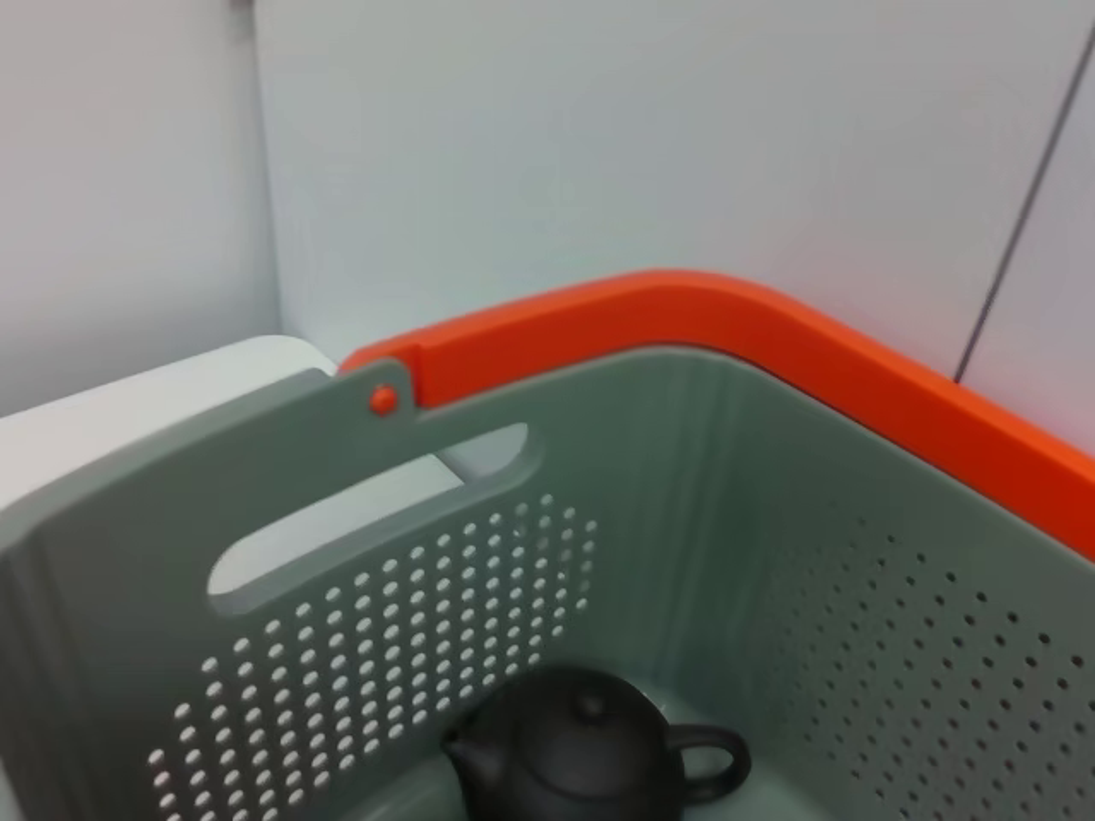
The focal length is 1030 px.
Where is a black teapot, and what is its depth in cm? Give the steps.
Location: (568, 744)
Edges: (443, 744), (745, 744)
Apparent size = 745 - 443 = 302 px
Actual size: about 11.1 cm
Distance from the camera = focal length * actual size / apparent size = 1030 * 11.1 / 302 = 37.9 cm
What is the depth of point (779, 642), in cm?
37.6
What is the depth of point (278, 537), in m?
0.487
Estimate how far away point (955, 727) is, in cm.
33.2
